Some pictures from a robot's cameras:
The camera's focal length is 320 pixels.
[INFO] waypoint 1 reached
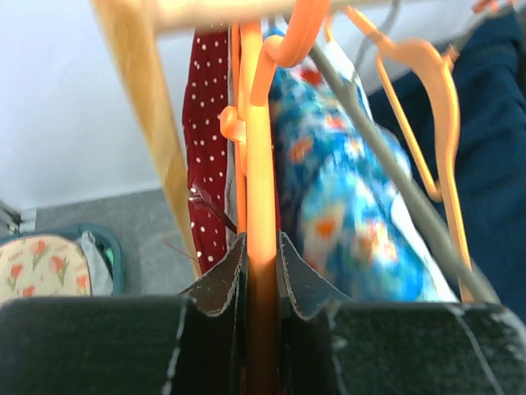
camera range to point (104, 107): 20.9 inches
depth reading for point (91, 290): 20.7 inches
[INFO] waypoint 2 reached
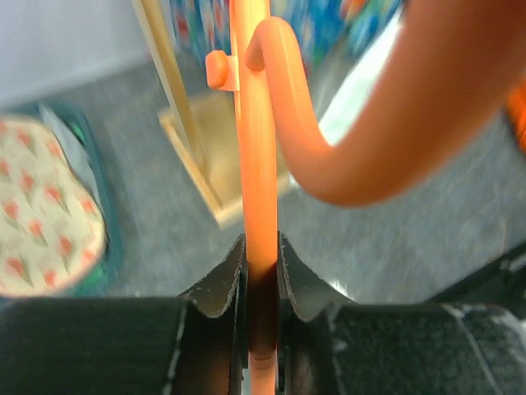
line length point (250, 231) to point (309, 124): 2.1 inches
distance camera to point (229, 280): 3.5 inches
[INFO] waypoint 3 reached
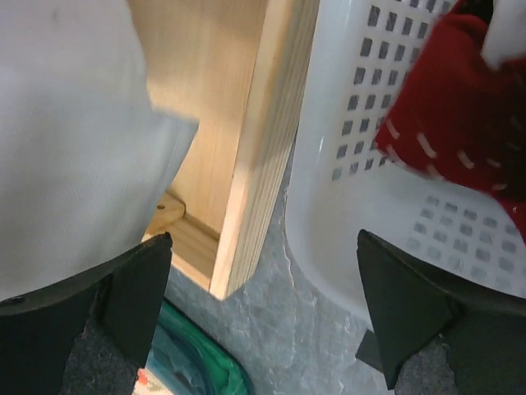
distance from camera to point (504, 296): 3.0 inches
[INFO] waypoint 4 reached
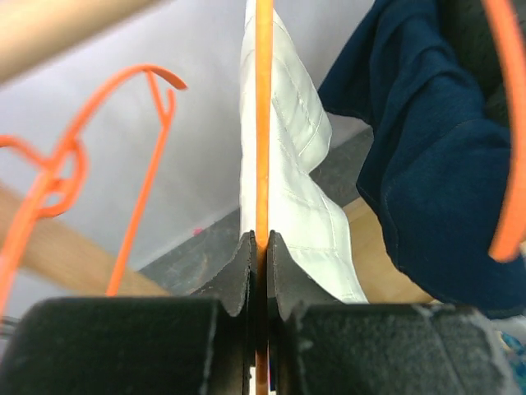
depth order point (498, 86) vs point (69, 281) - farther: Point (498, 86)
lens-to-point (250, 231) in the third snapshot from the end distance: 4.4 inches
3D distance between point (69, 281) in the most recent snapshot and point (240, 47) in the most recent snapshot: 16.4 inches
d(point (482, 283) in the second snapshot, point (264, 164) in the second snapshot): 24.2 inches
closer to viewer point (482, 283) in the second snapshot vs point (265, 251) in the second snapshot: Point (265, 251) in the second snapshot
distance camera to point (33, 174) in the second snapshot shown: 18.9 inches
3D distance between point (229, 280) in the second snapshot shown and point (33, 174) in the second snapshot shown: 20.5 inches
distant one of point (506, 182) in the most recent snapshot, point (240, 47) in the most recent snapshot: Point (240, 47) in the most recent snapshot
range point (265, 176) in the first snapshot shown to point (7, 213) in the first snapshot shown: 30.3 inches
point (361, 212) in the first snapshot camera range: 9.0 inches
